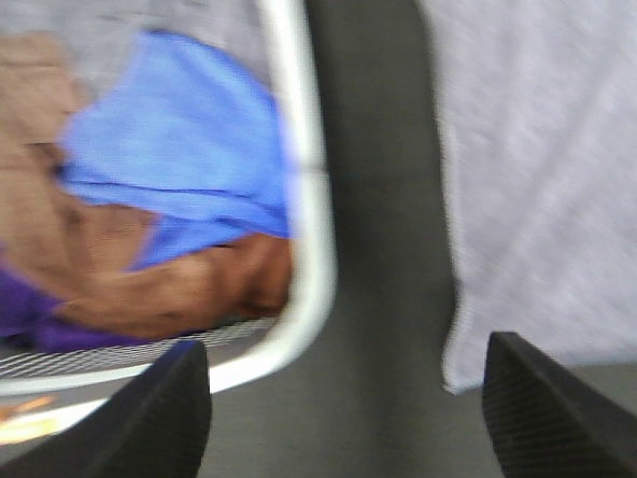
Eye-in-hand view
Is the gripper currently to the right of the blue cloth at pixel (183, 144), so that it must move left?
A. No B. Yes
B
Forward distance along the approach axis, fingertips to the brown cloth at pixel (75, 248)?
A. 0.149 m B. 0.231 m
B
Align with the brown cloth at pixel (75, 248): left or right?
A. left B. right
A
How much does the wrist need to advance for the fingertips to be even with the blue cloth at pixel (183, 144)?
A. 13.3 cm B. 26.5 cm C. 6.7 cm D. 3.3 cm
B
